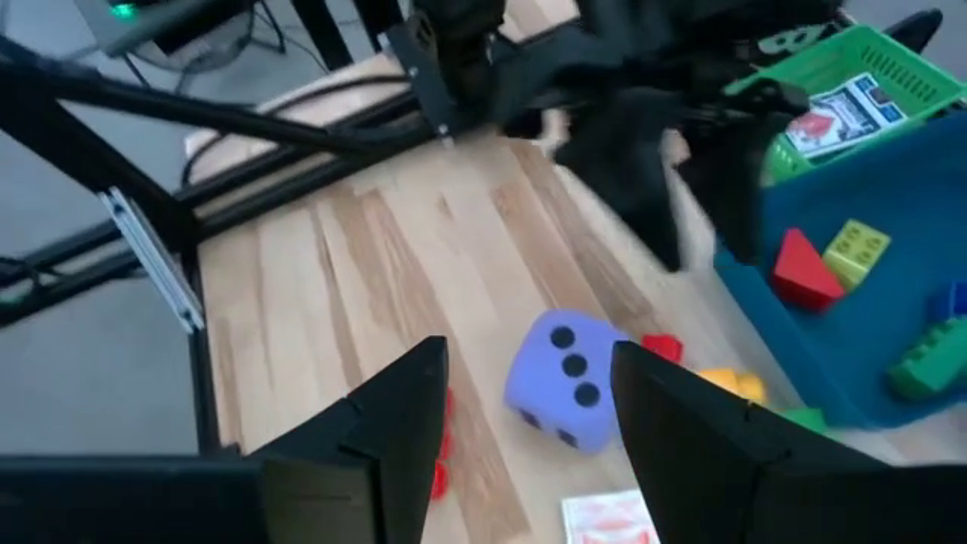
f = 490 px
- forward reach from fingertips to the yellow brick at [857, 247]: 11.2 inches
- axial distance tip to the purple dice at [559, 380]: 7.5 inches
- Image vertical correction to aim the jaws at the purple dice at [559, 380]: Down
- the yellow brick at [857, 247] L/R of the jaws: Right
